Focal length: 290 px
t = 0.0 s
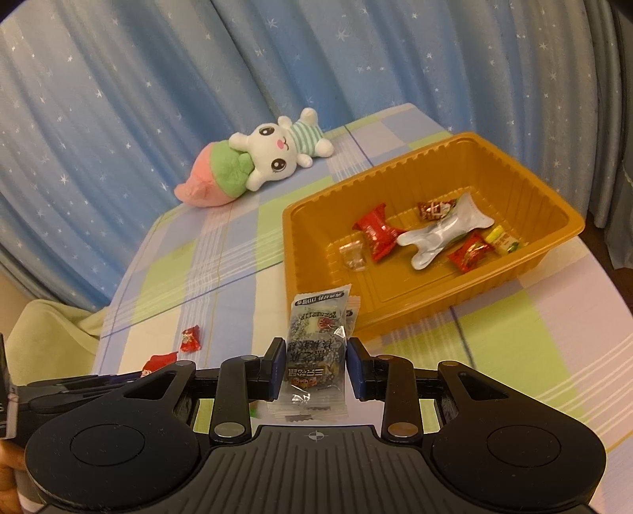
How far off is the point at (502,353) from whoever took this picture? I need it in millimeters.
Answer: 208 millimetres
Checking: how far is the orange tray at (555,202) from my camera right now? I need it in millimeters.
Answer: 197 millimetres
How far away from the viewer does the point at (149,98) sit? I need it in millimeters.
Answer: 615 millimetres
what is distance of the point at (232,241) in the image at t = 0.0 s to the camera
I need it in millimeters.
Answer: 510 millimetres
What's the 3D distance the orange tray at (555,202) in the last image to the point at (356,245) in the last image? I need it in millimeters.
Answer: 232 millimetres
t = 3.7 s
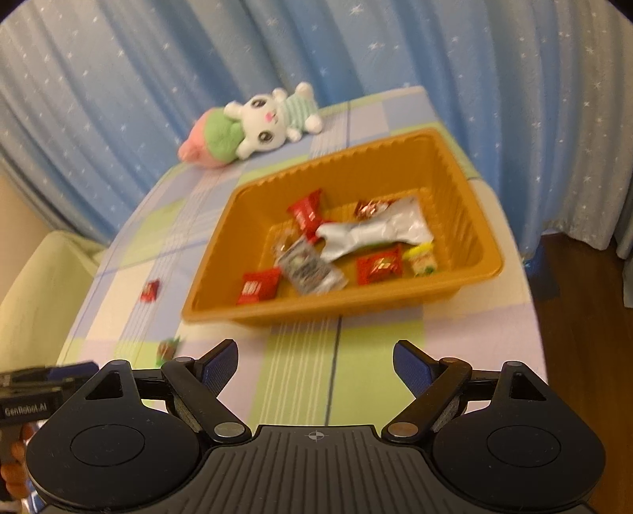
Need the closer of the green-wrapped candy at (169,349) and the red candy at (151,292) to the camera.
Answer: the green-wrapped candy
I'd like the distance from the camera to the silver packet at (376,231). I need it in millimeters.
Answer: 288 millimetres
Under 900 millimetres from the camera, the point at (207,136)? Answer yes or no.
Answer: yes
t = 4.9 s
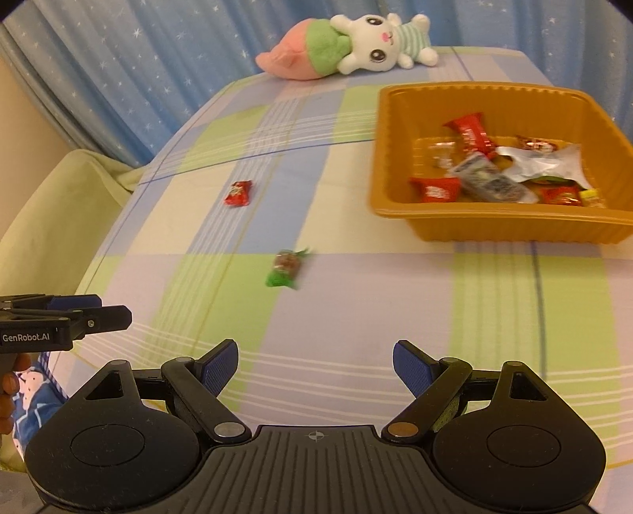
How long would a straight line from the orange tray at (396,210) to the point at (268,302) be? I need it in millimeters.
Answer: 138 millimetres
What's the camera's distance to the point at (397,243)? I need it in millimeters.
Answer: 251 millimetres
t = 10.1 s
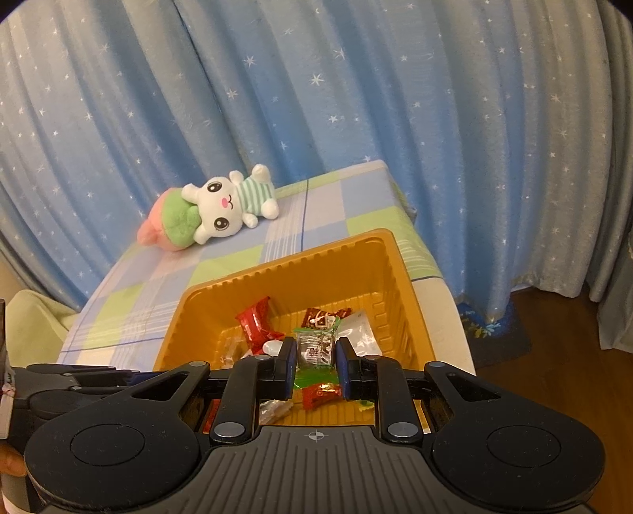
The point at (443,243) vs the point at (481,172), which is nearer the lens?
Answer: the point at (481,172)
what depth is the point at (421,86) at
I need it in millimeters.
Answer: 599 millimetres
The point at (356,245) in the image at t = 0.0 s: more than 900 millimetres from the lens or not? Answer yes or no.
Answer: no
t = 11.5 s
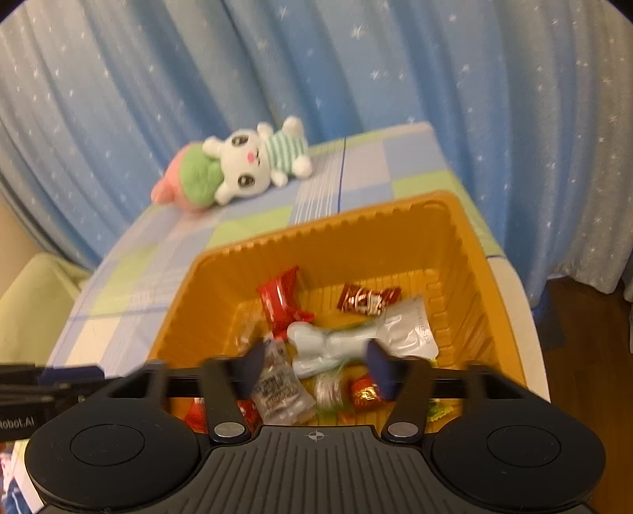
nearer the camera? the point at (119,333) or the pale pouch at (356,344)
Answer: the pale pouch at (356,344)
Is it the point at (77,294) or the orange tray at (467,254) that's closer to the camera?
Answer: the orange tray at (467,254)
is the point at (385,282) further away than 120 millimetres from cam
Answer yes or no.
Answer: yes
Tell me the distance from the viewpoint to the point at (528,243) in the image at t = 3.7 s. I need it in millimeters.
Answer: 892 millimetres
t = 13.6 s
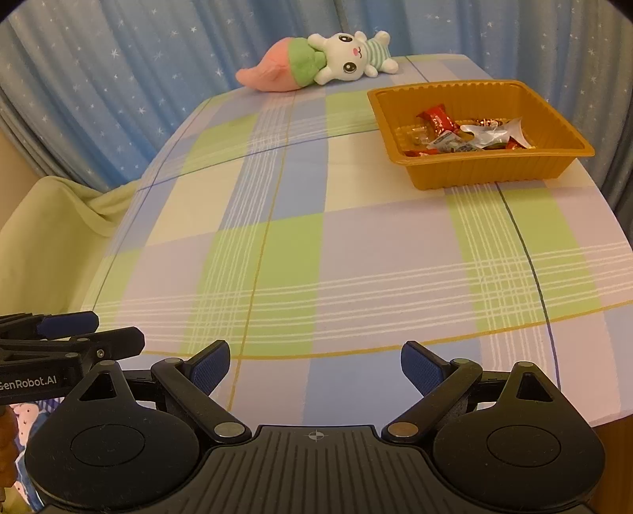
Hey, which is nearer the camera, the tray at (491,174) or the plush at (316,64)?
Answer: the tray
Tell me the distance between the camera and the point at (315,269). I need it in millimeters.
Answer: 311 millimetres
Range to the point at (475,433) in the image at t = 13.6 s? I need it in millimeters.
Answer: 51 millimetres
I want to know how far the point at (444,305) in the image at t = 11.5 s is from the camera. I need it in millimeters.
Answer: 232 millimetres
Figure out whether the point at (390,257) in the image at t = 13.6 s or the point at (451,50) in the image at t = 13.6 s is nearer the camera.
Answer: the point at (390,257) in the image at t = 13.6 s
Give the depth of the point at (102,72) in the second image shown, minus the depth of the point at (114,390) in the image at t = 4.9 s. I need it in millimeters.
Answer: 526 millimetres
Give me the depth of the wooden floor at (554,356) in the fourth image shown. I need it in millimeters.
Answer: 807 millimetres
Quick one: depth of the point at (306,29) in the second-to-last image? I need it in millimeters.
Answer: 496 millimetres
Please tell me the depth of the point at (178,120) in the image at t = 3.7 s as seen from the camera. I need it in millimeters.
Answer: 774 millimetres
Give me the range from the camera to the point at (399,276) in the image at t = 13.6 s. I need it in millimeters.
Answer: 279 millimetres
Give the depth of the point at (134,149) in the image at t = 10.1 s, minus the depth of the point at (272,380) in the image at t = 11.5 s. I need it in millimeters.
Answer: 472 millimetres
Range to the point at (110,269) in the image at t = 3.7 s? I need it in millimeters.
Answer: 578 millimetres
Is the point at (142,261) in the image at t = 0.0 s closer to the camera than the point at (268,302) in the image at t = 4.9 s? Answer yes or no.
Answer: no
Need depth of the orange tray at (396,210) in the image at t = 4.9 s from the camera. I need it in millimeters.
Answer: 185 millimetres
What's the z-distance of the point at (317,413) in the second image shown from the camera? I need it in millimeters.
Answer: 223 millimetres
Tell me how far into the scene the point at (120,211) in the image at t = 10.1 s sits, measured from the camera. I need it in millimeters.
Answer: 827 millimetres
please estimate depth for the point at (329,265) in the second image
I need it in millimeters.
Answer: 286 millimetres
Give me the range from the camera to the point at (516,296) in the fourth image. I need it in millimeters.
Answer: 1053 millimetres
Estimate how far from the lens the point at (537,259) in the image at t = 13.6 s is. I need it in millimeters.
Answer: 242 millimetres
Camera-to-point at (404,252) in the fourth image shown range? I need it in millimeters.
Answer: 375 millimetres
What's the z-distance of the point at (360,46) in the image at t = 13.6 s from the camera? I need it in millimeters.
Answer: 508 millimetres
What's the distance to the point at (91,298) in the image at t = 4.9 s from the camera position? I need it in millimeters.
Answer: 231 millimetres
